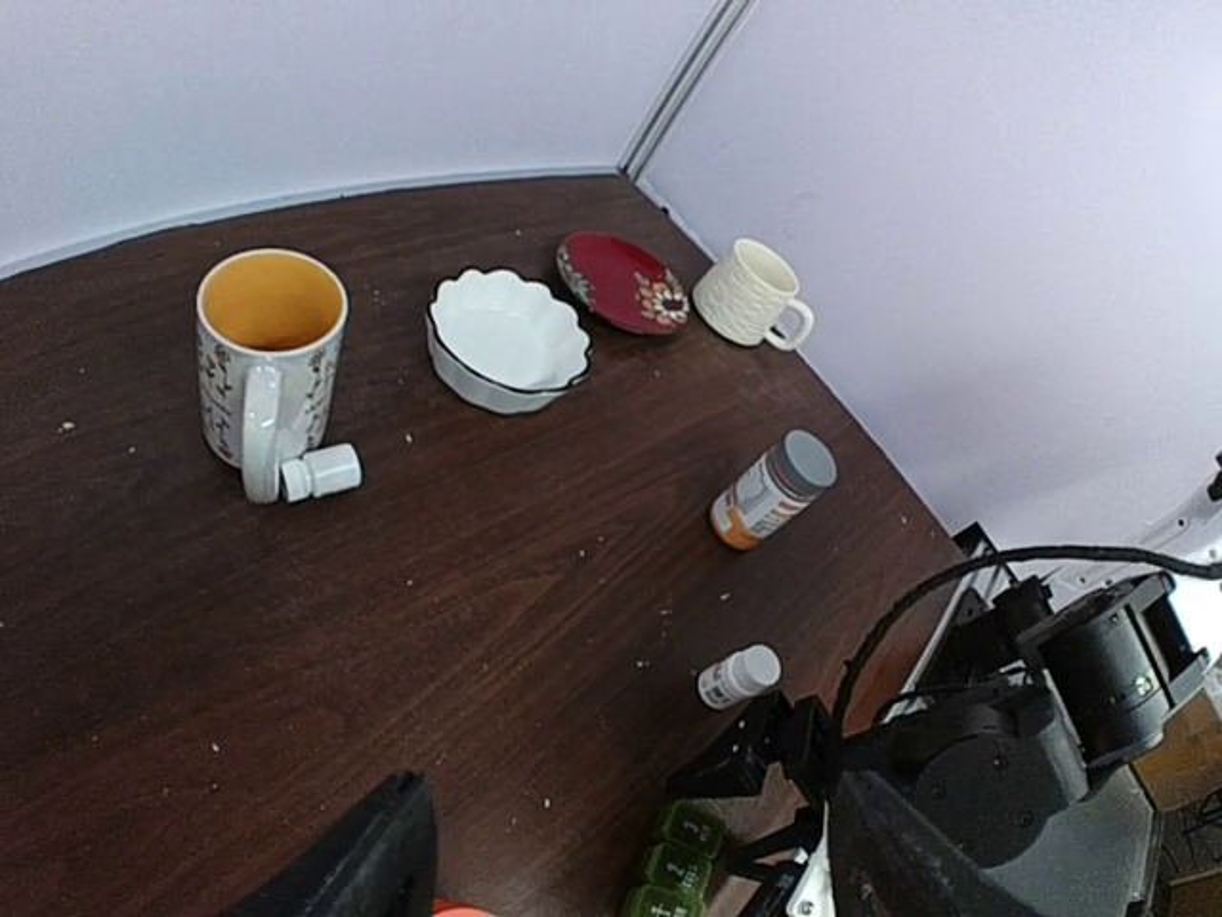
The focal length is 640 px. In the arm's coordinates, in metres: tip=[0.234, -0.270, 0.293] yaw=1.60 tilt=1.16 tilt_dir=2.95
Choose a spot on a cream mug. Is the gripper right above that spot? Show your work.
Cream mug: at (270, 304)
Spot straight below the gripper: (400, 869)
Error right in the image: about -0.161 m
Error up in the image: about 0.283 m
Image right, in the arm's axes = (cos(yaw), sin(yaw)) = (cos(1.60), sin(1.60)) = (-0.029, 1.000)
Image up, in the arm's axes = (-sin(yaw), cos(yaw)) = (-1.000, -0.029)
Move = error right * image right + error up * image up = -0.161 * (-0.029, 1.000) + 0.283 * (-1.000, -0.029) = (-0.278, -0.169) m
Target = tip + move = (0.234, -0.270) + (-0.278, -0.169) = (-0.044, -0.439) m
Length of the move = sqrt((-0.278)^2 + (-0.169)^2) = 0.325 m
Lined up (within 0.02 m)? 0.325 >= 0.02, so no
